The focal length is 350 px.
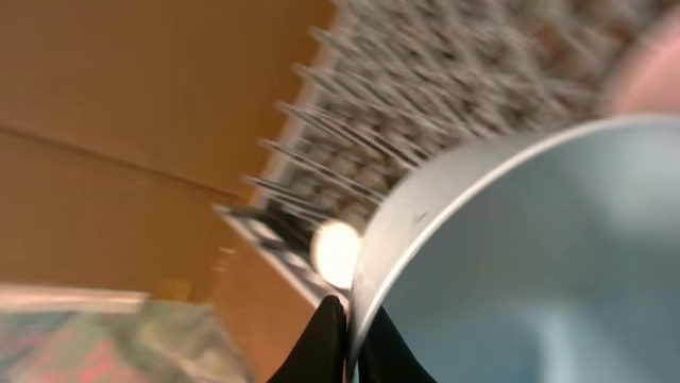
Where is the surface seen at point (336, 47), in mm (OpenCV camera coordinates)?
(-10, -227, 540)

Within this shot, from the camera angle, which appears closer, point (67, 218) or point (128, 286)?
point (67, 218)

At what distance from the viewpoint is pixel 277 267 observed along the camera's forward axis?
36.7cm

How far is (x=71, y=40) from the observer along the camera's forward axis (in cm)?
38.2

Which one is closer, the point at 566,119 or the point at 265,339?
the point at 566,119

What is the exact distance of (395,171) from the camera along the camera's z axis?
40.0cm

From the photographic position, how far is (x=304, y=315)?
1.502ft

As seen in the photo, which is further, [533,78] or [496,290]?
[533,78]

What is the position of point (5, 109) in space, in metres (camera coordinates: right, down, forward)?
(-0.364, -0.090, 0.370)

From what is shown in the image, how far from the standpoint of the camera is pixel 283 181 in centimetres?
52.5

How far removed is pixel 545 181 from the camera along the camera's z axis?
0.11m

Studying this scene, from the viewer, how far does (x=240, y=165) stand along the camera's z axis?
564 millimetres

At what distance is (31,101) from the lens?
0.38 meters

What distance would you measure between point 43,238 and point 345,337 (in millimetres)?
527

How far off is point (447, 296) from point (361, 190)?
0.31 metres

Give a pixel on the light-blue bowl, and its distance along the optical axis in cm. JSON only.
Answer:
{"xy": [531, 245], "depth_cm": 12.0}

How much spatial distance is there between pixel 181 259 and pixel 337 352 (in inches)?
22.27

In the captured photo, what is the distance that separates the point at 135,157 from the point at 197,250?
18.2 centimetres
